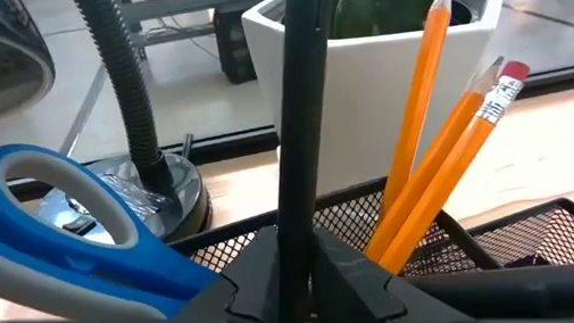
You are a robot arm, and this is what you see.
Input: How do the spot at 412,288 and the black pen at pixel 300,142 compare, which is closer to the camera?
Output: The spot at 412,288.
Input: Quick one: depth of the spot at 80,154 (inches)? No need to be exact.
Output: 77 in.
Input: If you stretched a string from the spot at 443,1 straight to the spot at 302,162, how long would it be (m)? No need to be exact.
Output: 0.08 m.
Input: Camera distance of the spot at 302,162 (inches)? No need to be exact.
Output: 4 in.
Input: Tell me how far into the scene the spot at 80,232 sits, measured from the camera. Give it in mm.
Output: 231 mm.
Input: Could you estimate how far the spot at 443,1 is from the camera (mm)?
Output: 131 mm.
